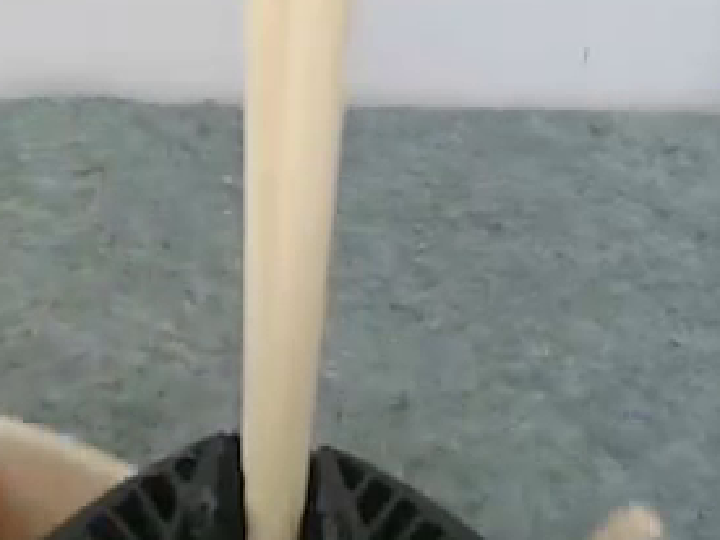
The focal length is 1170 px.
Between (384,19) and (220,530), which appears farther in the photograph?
(384,19)

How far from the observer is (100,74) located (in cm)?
48.5

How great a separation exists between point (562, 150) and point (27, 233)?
0.749 ft

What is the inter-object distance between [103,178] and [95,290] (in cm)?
5.9

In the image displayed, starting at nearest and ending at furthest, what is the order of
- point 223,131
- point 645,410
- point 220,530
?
1. point 220,530
2. point 645,410
3. point 223,131

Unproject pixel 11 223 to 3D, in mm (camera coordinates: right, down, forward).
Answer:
(-125, -17, 423)

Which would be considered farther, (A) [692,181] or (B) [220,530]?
(A) [692,181]

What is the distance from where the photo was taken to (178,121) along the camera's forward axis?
47.9 cm

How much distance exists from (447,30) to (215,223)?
0.149m

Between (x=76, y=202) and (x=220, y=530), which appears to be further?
(x=76, y=202)

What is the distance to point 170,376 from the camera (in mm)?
382

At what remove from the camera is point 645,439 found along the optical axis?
1.313ft

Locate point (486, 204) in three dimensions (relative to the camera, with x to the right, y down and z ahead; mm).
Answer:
(51, -27, 477)

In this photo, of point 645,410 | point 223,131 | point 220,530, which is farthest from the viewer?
point 223,131

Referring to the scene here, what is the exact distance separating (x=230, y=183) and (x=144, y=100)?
2.59 inches

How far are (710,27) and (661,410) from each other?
0.230 metres

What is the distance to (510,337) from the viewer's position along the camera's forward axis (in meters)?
0.423

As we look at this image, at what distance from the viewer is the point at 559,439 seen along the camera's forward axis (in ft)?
1.286

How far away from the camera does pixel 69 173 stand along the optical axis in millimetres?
446

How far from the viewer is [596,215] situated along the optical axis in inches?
19.08

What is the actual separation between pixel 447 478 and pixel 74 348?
12.8 cm

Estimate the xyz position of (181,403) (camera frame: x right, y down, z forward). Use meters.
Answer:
(-0.057, 0.042, 0.374)

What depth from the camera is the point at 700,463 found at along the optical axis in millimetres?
396
